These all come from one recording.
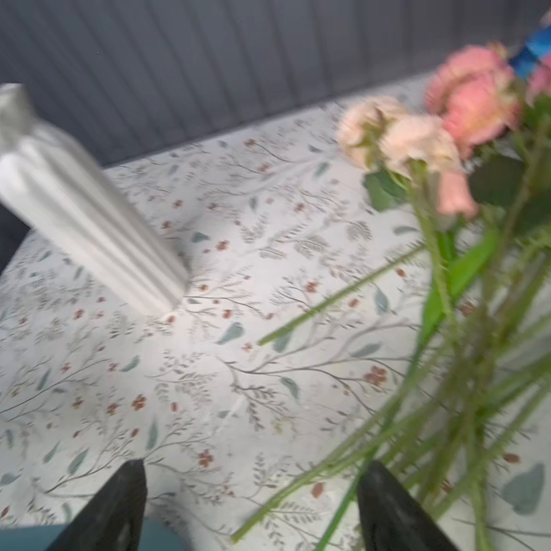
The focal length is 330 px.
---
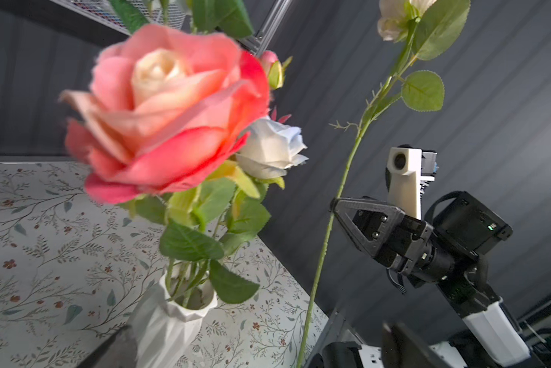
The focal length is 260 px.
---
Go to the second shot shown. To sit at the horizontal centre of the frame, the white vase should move right.
